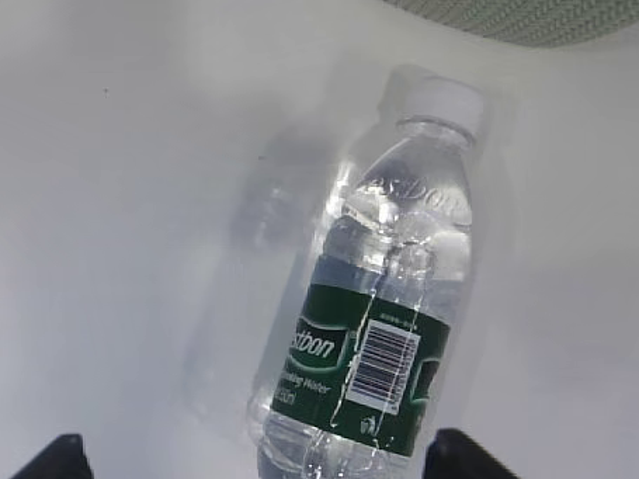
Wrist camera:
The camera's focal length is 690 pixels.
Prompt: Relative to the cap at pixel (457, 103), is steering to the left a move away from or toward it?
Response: away from

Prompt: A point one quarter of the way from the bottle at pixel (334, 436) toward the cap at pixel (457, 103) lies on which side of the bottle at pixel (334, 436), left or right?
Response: right

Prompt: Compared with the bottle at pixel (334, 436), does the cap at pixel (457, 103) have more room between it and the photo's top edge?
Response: no

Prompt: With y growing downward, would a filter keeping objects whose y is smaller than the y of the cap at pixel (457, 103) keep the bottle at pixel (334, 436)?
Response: no

